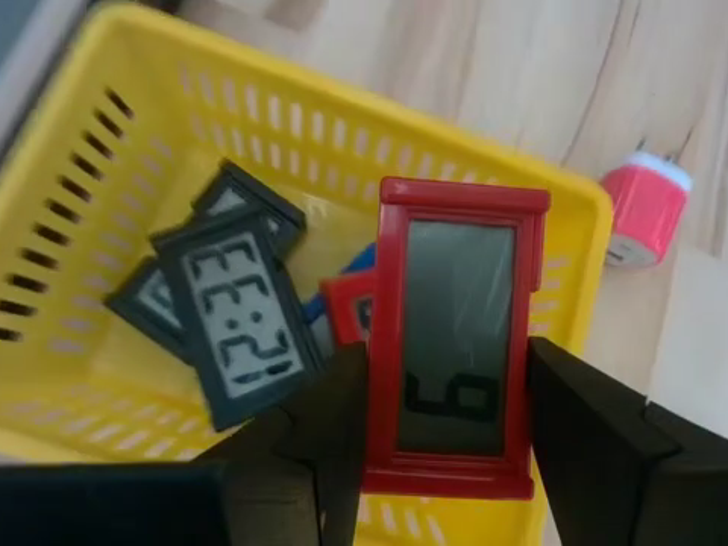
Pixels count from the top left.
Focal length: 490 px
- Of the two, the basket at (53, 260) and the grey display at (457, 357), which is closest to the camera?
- The grey display
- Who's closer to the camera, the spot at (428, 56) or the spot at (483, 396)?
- The spot at (483, 396)
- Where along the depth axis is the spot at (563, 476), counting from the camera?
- 3.0 in
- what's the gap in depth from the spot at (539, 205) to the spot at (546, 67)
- 4.8 in
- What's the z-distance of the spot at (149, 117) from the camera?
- 6.3 in
